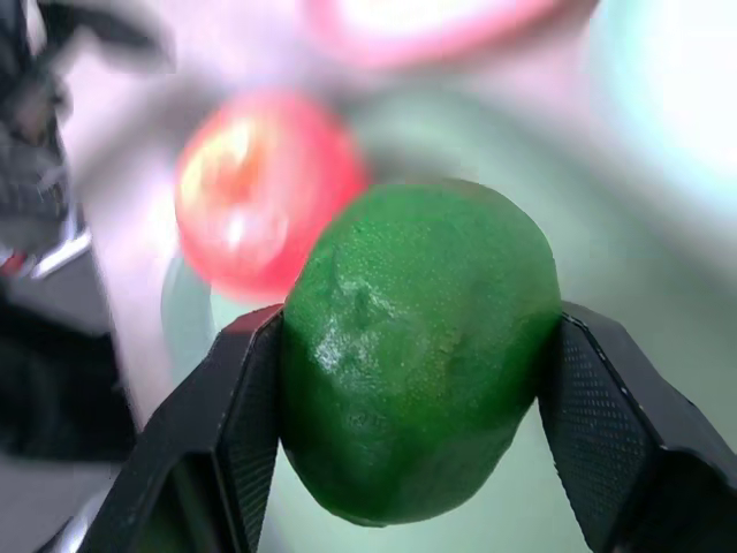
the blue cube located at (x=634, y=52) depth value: Not found
depth offset pixel (x=673, y=142) relative to pixel (x=633, y=411): 0.108 m
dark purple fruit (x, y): Not in this picture
distance from pixel (x=622, y=469) to pixel (x=58, y=82): 0.274 m
